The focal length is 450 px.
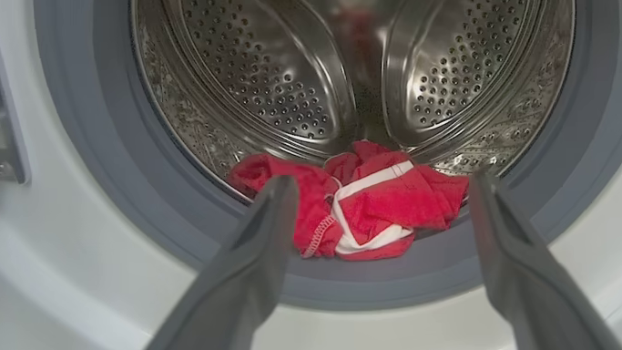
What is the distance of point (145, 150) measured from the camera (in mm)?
296

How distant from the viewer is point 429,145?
615 millimetres

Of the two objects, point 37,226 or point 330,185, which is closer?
point 37,226

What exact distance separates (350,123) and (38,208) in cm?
41.5

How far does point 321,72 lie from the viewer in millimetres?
602

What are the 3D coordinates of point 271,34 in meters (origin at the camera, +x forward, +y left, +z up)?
(0.588, 0.051, 0.185)

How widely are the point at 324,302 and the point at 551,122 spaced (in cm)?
19.9

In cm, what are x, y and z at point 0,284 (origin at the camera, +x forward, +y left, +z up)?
(30.1, 18.8, -6.7)

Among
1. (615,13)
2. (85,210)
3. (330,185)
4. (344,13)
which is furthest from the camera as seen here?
(344,13)

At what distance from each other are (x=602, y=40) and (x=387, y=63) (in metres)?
0.370

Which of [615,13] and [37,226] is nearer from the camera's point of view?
[615,13]

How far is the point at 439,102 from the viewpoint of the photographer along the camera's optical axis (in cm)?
59.6

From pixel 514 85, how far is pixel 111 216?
19.25 inches

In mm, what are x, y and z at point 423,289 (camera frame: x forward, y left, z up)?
(307, -78, -80)

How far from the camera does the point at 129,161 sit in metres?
0.272

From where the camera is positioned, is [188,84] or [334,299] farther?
[188,84]

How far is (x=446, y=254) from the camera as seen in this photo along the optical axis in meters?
0.311

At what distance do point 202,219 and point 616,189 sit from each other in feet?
0.890

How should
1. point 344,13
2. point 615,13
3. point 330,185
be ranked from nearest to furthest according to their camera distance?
point 615,13
point 330,185
point 344,13

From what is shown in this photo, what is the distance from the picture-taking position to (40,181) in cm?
28.2

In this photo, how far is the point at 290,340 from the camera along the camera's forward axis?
0.339 metres

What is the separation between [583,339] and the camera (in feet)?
0.191

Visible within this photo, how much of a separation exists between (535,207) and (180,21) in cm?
50.0
